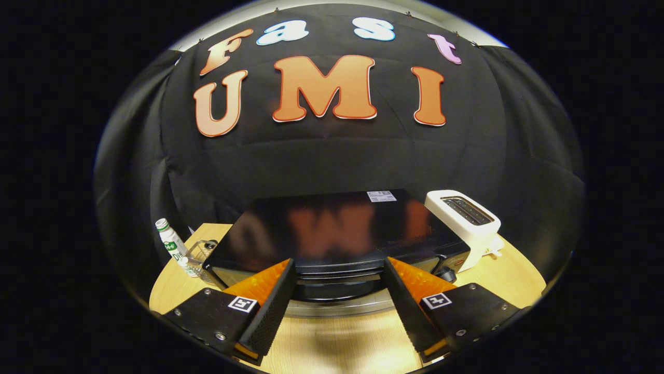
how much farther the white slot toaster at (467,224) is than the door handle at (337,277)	10.3 centimetres
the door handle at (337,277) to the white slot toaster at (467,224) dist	26.0 centimetres
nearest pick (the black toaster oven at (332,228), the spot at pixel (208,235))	the black toaster oven at (332,228)
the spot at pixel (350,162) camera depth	55.2 centimetres
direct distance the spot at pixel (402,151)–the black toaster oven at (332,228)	46.7 centimetres
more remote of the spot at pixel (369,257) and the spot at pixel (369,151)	the spot at pixel (369,151)
